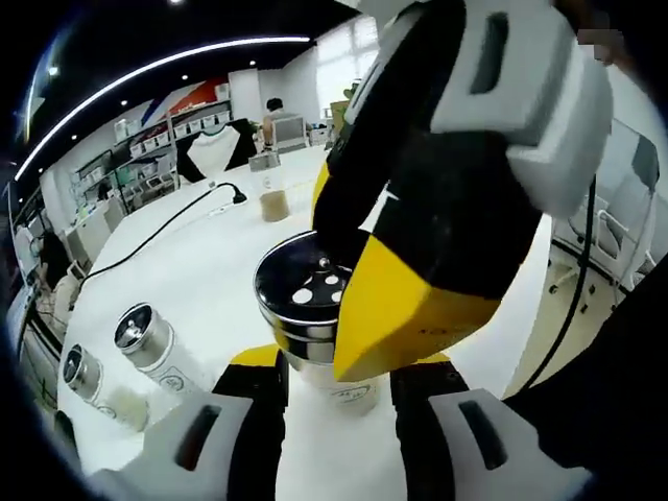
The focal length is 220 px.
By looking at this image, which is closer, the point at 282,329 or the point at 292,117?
the point at 282,329

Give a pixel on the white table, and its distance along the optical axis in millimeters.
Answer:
(209, 262), 295 millimeters

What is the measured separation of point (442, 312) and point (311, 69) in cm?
482.2

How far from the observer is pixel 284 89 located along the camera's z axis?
4.204 metres

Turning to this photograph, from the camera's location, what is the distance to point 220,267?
0.281 m

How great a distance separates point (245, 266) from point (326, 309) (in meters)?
0.252

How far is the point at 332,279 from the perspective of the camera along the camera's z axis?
74 millimetres

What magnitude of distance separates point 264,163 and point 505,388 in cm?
42.5

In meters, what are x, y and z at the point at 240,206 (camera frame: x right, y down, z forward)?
(-0.240, -0.101, 0.479)

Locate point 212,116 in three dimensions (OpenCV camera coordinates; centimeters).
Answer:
(-275.0, -281.5, 346.0)

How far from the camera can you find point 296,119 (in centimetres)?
235.0

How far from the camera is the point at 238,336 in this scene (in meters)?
0.186

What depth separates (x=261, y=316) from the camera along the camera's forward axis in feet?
0.679

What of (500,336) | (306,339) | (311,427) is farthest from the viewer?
(500,336)

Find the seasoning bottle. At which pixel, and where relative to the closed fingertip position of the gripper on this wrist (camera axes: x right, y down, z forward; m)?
(311, 313), offset (-0.006, -0.031, -0.062)

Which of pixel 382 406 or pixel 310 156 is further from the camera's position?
pixel 310 156

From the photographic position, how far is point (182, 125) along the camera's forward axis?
3.139m

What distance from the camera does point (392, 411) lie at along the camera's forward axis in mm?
121

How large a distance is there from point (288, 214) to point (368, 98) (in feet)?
1.148
